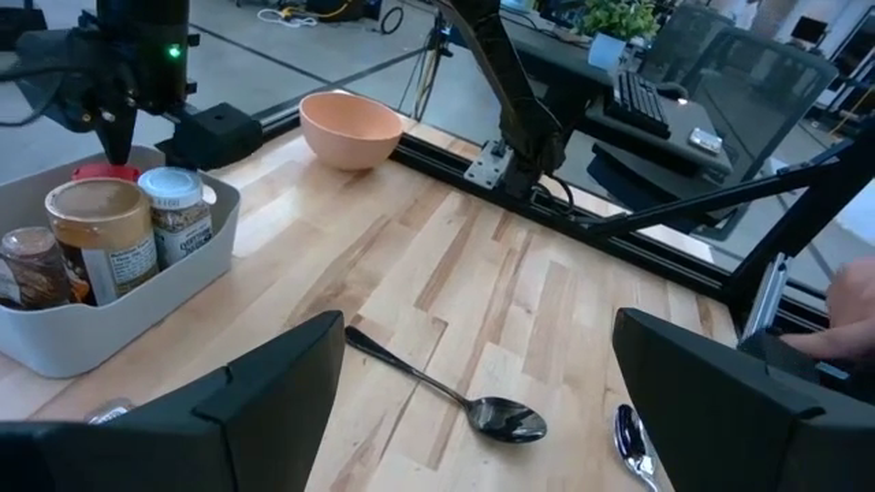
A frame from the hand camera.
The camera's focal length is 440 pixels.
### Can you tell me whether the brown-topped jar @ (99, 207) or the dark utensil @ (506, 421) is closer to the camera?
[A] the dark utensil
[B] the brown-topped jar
[B]

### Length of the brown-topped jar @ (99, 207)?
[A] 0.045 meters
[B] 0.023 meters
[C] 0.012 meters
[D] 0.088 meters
[D]

